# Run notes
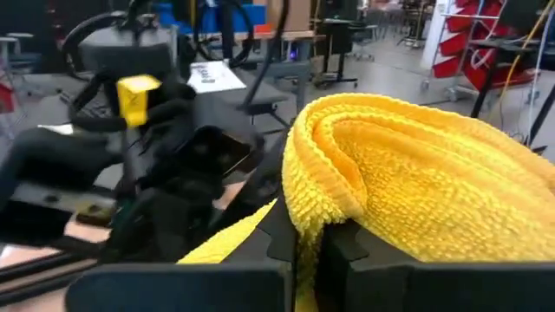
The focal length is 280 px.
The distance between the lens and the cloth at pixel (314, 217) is 0.072 meters.
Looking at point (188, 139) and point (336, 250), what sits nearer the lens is point (336, 250).
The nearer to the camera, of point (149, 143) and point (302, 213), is point (302, 213).
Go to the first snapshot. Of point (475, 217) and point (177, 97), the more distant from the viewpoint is point (177, 97).
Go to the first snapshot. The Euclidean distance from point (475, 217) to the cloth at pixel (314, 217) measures 0.046 meters.
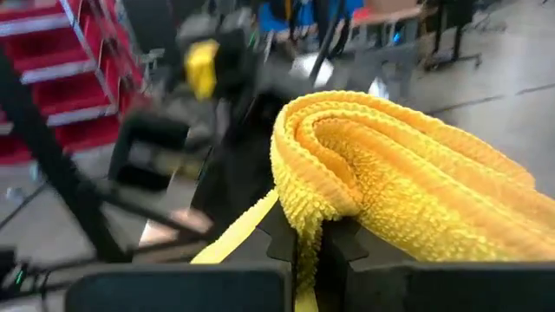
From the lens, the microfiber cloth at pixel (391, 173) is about 0.081 meters away.
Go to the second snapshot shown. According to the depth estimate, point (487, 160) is 0.094 meters from the camera.
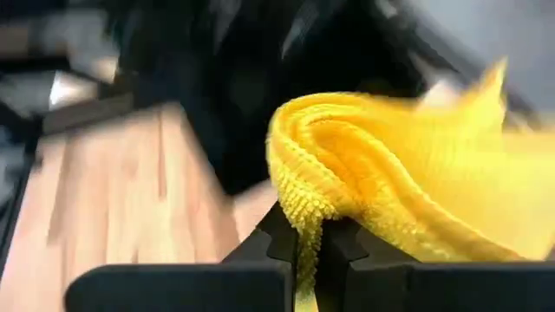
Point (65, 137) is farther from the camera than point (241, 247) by 0.413 meters.
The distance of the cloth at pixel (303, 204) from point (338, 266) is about 0.019 meters.
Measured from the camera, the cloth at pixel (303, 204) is 0.077 meters away.
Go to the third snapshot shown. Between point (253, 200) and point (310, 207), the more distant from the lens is point (253, 200).
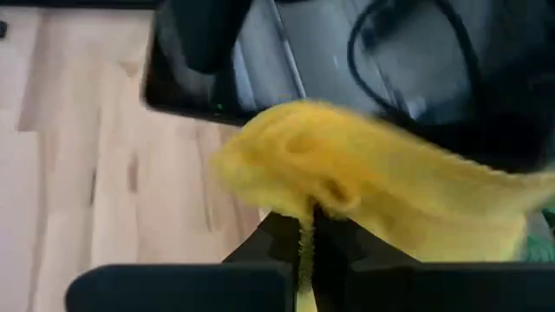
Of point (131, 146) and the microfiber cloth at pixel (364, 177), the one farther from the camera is point (131, 146).
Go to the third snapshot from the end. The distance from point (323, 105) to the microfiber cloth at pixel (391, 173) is 0.034 meters.
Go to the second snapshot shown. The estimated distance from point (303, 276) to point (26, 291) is 0.726 meters.
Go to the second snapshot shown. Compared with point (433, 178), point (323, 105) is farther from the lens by 0.022 meters.
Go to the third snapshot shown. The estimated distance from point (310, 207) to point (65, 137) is 0.547 meters.
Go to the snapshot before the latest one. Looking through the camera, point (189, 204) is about 0.404 meters away.
